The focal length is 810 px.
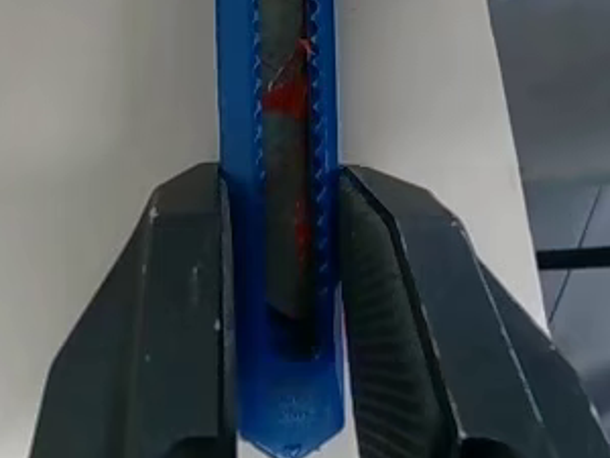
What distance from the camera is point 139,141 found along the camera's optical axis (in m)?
0.100

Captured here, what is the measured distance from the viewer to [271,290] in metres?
0.095

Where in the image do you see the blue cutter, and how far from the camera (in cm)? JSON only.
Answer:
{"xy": [275, 13], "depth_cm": 9.8}

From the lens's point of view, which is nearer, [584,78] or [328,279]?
[328,279]

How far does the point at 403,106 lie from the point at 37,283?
5.5 centimetres

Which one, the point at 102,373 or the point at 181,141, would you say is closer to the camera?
the point at 102,373

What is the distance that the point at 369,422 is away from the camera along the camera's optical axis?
0.084 meters

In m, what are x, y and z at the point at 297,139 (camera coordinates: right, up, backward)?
(-0.001, 0.011, -0.097)

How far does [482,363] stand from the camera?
0.220 feet

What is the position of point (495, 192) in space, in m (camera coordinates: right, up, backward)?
(0.027, 0.005, -0.118)

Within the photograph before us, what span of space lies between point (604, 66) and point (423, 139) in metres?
0.248

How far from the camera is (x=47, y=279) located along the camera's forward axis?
0.321 feet

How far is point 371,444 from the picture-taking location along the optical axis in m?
0.084

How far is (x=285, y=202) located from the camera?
0.096 metres

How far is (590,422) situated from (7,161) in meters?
0.071

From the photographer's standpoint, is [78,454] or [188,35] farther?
[188,35]

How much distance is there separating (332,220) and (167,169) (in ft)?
0.071

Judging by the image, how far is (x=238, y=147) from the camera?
3.76 inches
